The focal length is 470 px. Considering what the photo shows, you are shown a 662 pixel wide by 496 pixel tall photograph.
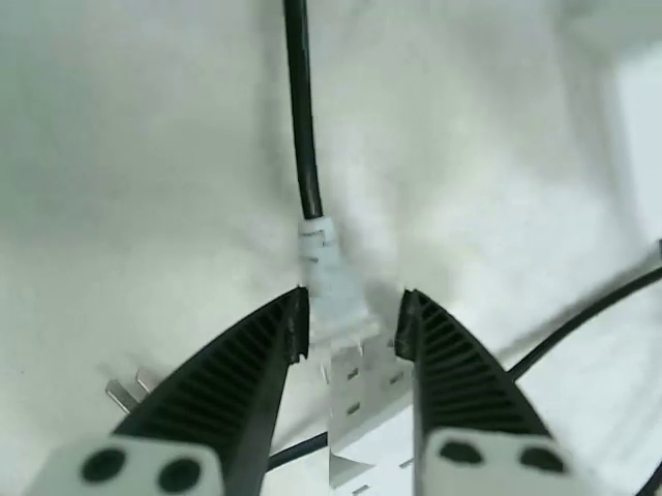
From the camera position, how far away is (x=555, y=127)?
120 mm

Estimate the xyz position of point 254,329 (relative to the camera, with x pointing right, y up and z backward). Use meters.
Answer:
(-0.021, -0.020, -0.114)

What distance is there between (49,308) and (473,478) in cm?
14.6

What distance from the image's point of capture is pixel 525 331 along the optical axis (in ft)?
0.50

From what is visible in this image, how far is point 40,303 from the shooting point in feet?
0.51

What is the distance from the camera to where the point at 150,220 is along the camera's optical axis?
138 mm

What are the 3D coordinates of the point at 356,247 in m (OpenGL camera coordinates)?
(0.005, 0.000, -0.140)

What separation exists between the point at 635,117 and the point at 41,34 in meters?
0.15

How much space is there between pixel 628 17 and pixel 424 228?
7.0 centimetres

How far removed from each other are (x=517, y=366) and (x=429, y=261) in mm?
50

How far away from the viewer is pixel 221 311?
153 mm

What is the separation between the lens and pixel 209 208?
0.444 ft

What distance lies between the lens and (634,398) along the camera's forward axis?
0.540 ft

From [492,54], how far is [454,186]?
0.113ft

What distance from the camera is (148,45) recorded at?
11.5 cm

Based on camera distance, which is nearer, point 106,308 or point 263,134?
point 263,134

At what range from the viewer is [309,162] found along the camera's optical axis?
0.12 metres

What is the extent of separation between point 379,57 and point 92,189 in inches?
3.46

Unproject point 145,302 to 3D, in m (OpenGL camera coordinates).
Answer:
(-0.064, -0.018, -0.153)

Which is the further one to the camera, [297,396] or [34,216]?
[297,396]
